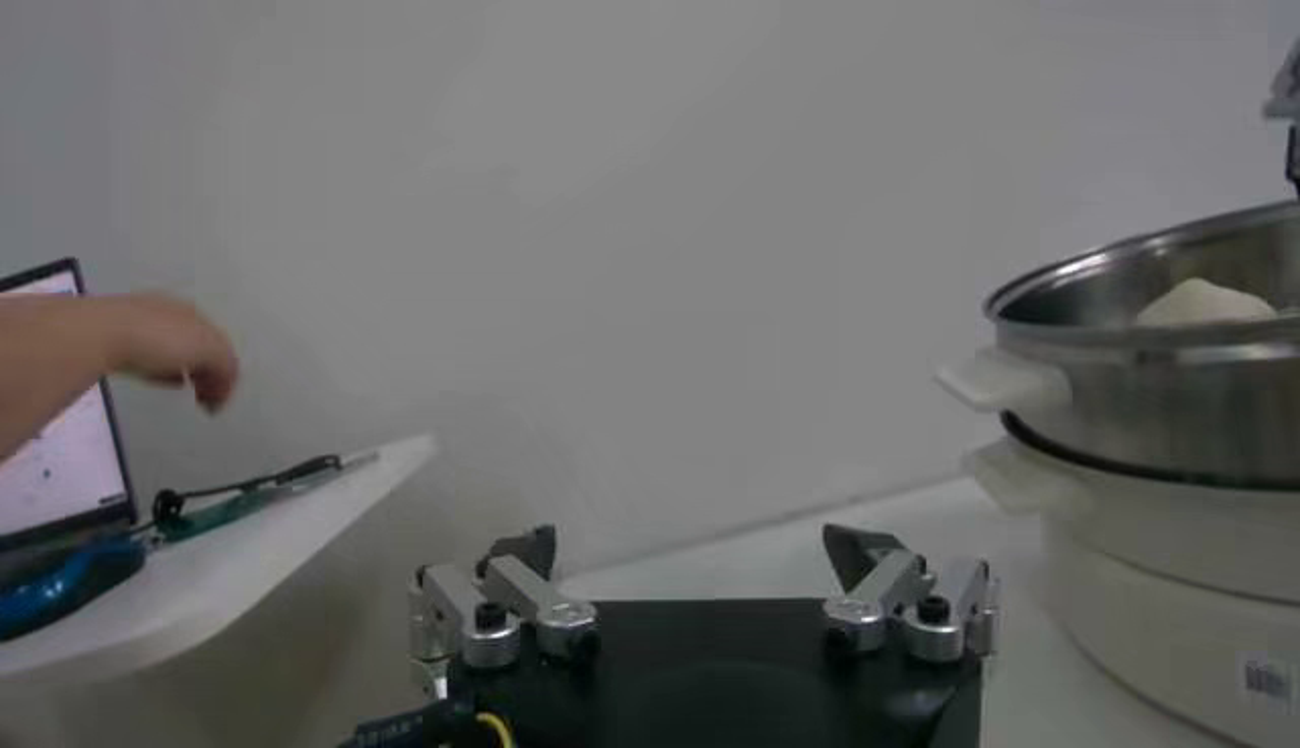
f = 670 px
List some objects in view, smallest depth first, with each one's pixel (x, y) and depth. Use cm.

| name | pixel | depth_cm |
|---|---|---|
| white electric steamer pot | [1160, 470] | 30.9 |
| blue computer mouse | [96, 568] | 43.8 |
| black cable | [169, 503] | 54.4 |
| laptop | [70, 486] | 63.4 |

